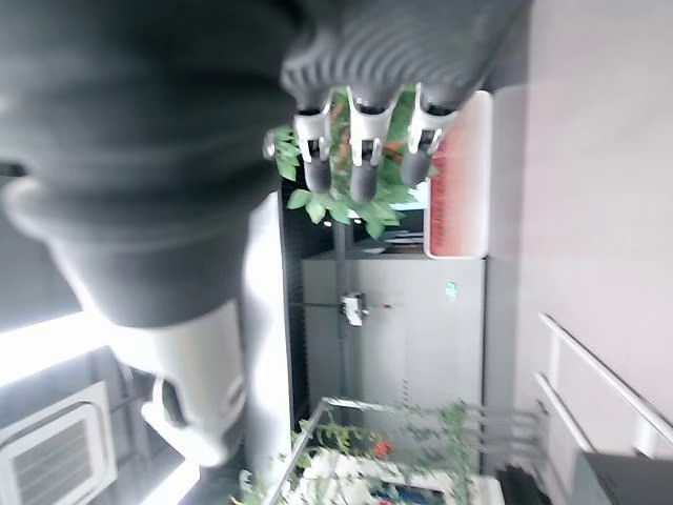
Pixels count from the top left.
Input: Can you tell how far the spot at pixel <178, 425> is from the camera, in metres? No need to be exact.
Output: 0.12 m
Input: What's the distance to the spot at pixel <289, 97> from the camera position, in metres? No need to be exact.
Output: 0.07 m
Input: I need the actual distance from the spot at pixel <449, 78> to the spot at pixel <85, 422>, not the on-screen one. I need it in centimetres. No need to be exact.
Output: 220 cm
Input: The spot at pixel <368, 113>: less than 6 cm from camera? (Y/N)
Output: N
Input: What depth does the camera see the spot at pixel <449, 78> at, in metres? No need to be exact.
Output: 0.10 m
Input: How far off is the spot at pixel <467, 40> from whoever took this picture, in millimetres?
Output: 84 mm
